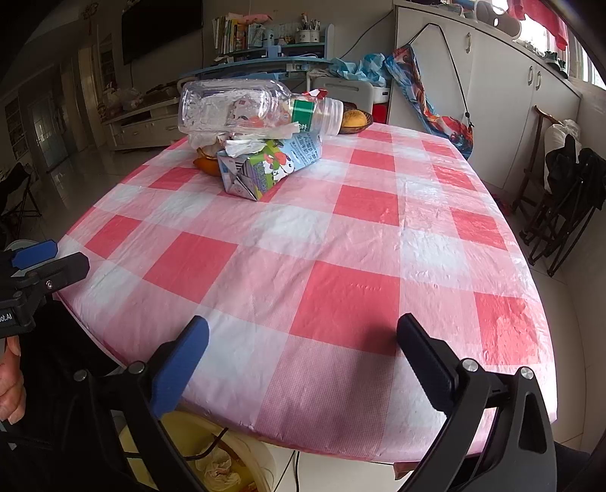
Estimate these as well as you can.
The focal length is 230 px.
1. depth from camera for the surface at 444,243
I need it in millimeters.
165
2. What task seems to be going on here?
Probably clearing trash off the table
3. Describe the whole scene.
A table with a red and white checked cover fills most of the view, with a clear plastic jar and a colorful crumpled carton near its far side. Dark gripper parts show along the bottom and left edges, and a yellowish bin sits below the table. Behind the table are white cabinets, a cluttered blue shelf and a dark screen on the wall.
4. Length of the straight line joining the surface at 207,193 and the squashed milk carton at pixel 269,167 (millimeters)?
76
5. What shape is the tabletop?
The tabletop looks round, with a curved edge.
